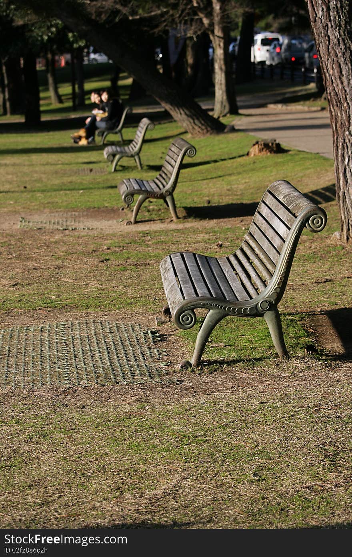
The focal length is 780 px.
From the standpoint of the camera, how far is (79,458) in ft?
12.9

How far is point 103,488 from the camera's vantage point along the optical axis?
3.62 metres

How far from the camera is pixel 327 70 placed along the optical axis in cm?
809

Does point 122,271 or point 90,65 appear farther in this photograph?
point 90,65

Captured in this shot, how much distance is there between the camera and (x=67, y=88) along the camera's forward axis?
208 ft

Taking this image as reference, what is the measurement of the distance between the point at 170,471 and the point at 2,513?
0.83m

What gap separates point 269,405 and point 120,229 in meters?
6.08

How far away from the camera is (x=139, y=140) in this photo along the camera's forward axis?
1573cm

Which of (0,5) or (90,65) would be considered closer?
(0,5)

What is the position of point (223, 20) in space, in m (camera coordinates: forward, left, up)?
(22.91, -1.38, 7.57)

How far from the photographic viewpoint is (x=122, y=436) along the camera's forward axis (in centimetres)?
418

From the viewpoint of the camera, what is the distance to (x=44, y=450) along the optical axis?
4.02 metres

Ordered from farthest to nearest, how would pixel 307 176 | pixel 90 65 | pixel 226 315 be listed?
pixel 90 65 → pixel 307 176 → pixel 226 315

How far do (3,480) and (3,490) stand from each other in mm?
102

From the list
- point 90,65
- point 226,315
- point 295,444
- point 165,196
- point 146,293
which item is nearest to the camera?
point 295,444

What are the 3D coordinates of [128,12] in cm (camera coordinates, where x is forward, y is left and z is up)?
(2342, 144, 798)

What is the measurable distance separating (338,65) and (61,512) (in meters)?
5.99

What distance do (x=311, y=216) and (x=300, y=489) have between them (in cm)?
178

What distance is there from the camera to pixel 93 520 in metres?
3.33

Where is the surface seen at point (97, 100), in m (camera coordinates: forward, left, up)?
(21.69, 2.20, 4.94)

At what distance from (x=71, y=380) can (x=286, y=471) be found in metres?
1.78

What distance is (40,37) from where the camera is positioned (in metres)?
28.9

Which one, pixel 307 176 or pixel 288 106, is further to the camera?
pixel 288 106
